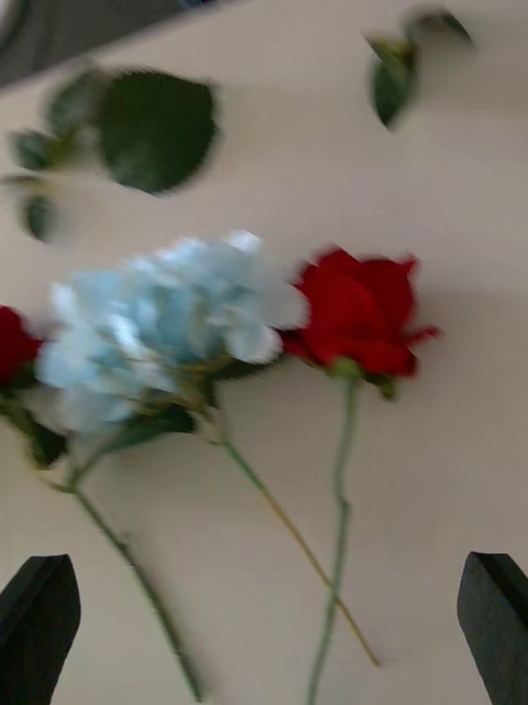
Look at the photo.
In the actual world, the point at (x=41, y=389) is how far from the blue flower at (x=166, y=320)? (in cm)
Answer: About 17.6 centimeters, straight-line.
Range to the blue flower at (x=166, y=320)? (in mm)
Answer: 223 millimeters.
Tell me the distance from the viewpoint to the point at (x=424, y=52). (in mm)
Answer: Maybe 290 millimeters.
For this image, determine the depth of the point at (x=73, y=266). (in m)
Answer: Roughly 0.345 meters from the viewpoint.
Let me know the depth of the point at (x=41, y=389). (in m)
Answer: It's roughly 0.339 meters from the lens.
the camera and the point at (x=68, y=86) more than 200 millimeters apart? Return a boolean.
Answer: True
